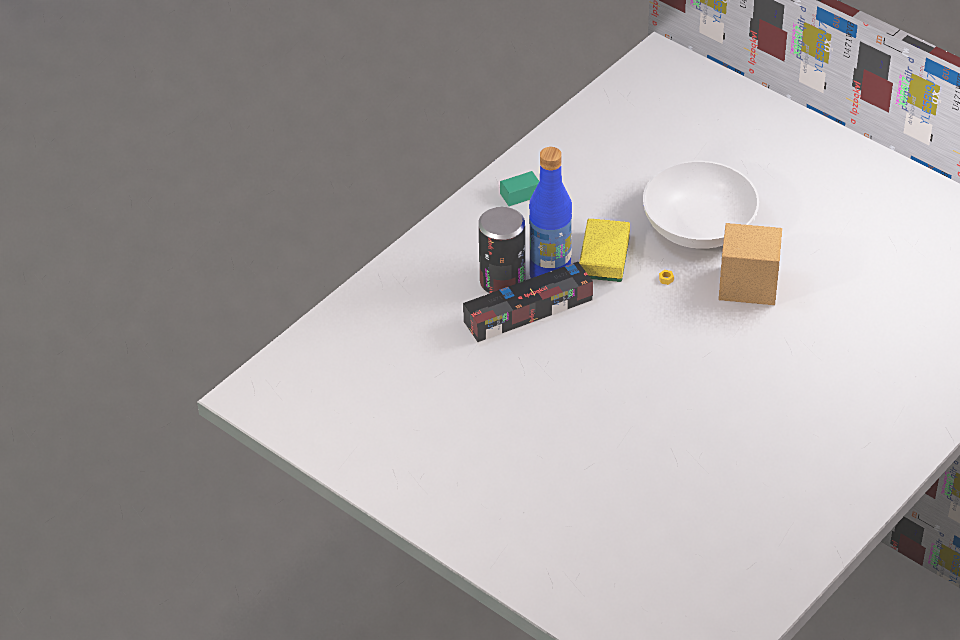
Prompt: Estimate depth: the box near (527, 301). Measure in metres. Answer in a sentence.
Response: It's about 3.26 meters away.

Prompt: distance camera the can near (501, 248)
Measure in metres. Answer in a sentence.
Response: Its depth is about 3.25 meters.

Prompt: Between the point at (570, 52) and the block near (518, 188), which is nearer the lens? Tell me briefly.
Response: The block near (518, 188), I think.

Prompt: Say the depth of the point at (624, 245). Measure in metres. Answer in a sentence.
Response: It's roughly 3.35 meters from the lens.

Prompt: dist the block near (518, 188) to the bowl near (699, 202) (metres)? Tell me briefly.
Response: 0.27 meters

